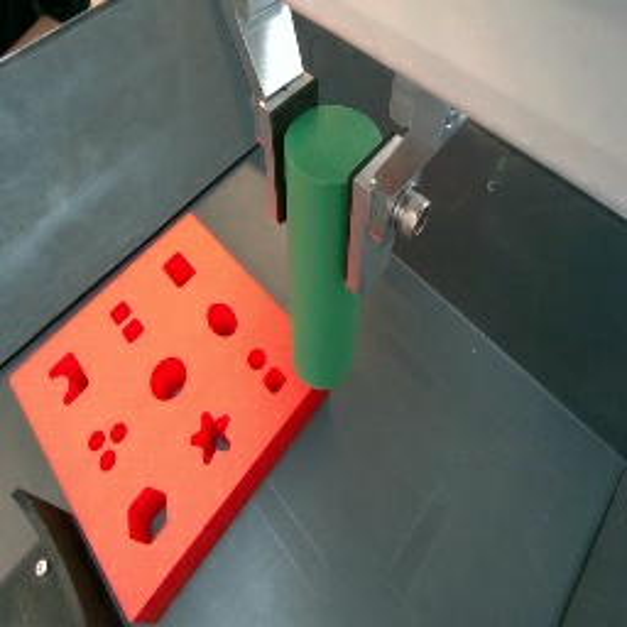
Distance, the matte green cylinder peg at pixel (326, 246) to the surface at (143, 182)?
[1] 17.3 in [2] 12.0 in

[1] 17.3 in

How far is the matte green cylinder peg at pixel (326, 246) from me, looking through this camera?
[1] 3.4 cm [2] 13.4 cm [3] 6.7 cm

[2] 13.4 cm

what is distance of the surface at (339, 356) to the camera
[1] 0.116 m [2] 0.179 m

[2] 0.179 m

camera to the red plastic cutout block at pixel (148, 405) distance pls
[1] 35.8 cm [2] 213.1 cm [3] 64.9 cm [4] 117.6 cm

[1] 35.8 cm

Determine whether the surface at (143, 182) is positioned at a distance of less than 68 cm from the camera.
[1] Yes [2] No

[1] Yes

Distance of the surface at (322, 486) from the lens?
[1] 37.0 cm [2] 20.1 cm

[1] 37.0 cm

